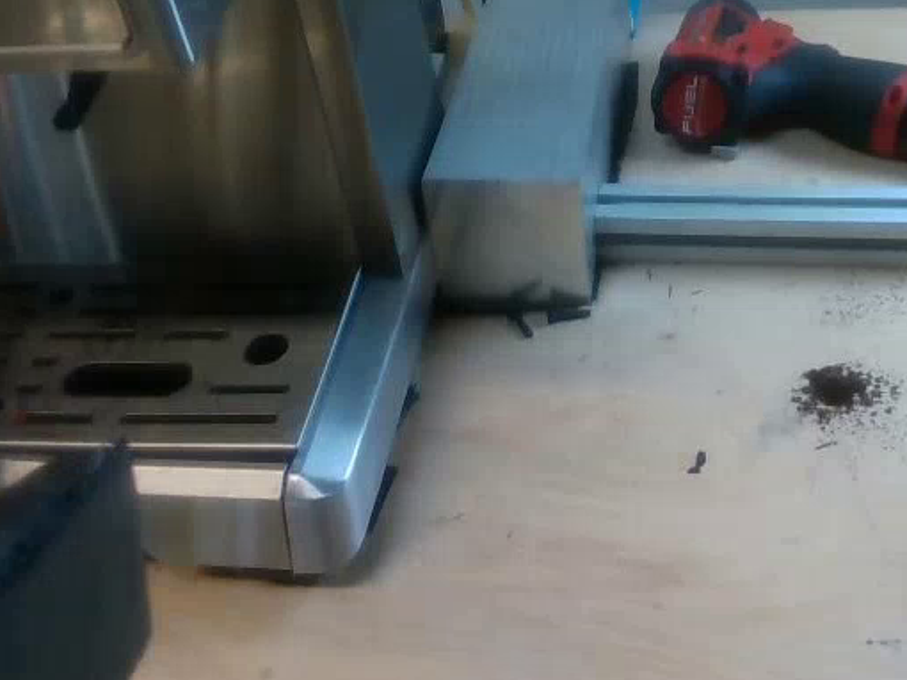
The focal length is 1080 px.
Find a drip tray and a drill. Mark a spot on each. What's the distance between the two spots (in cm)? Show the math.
Drip tray: pixel (120, 381), depth ~ 46.9 cm
Drill: pixel (815, 97), depth ~ 64.5 cm
Gap across the image ~ 37.8 cm
Depth gap = 64.5 - 46.9 = 17.6 cm
Total distance = sqrt(gap across the image**2 + depth gap**2) = sqrt(37.8**2 + 17.6**2) = 41.7 cm
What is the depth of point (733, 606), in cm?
42.7
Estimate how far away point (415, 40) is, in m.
0.528
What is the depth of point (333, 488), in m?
0.419
